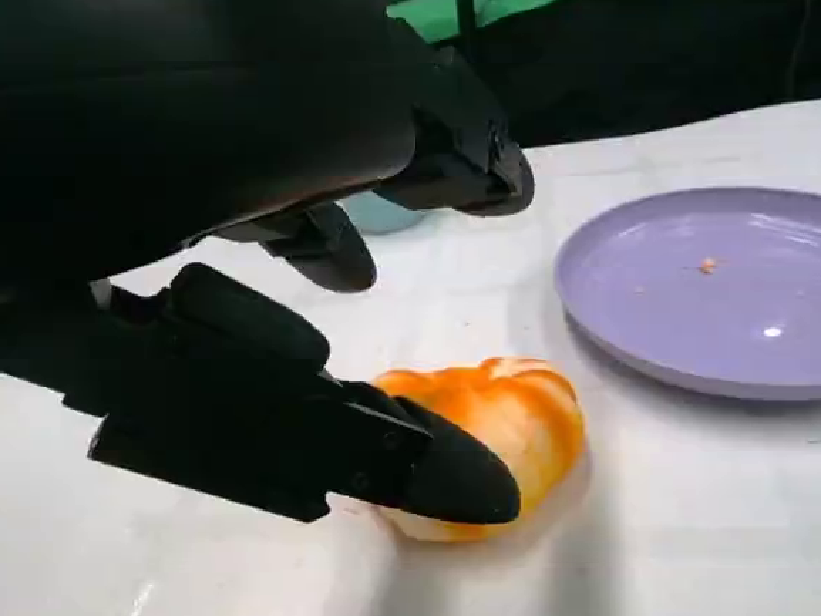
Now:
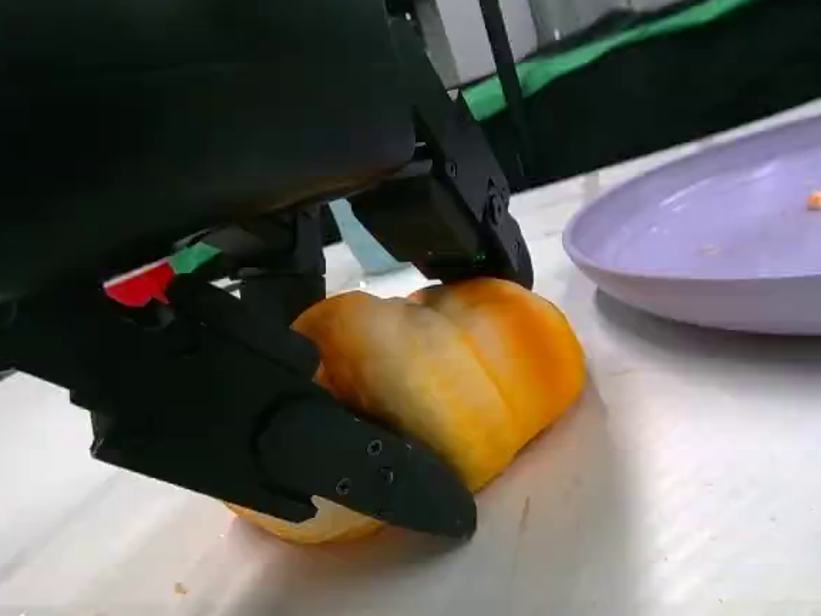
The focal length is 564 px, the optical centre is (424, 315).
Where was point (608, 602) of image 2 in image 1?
[596, 526]
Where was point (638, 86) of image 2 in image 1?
[581, 38]
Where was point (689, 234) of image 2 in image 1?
[628, 274]
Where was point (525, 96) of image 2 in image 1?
[479, 25]
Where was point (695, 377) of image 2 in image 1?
[630, 400]
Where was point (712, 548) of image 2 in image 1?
[639, 503]
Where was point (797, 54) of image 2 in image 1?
[713, 37]
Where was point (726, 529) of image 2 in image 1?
[645, 495]
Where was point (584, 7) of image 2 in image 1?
out of view
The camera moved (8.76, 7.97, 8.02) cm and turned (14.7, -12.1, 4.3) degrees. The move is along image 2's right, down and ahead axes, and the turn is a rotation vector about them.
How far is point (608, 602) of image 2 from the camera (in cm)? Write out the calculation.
Match in image 1: (596, 526)
Lens distortion: small
Corrected for the turn = (596, 526) rotated by (-14.7, 12.1, -4.3) degrees = (804, 726)
Disparity in x = 804 - 608 = 196 px
Pixels from centre = 804 - 424 = 380 px
Depth = (focal length * move right - pixels from centre * move ahead) / disparity = (564 * 8.76 - 380 * 8.02) / 196 = (4940.64 - 3047.6) / 196 = 1893.04 / 196 = 9.7 cm
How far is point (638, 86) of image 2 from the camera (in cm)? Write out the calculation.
Match in image 1: (581, 38)
Lens distortion: small
Corrected for the turn = (581, 38) rotated by (-14.7, 12.1, -4.3) degrees = (682, 172)
Disparity in y = 172 - 86 = 86 px
Pixels from centre = 172 - 315 = -143 px
Depth = (focal length * move down - pixels from centre * move ahead) / disparity = (564 * 7.97 - (-143) * 8.02) / 86 = (4495.08 - (-1146.86)) / 86 = 5641.94 / 86 = 65.6 cm
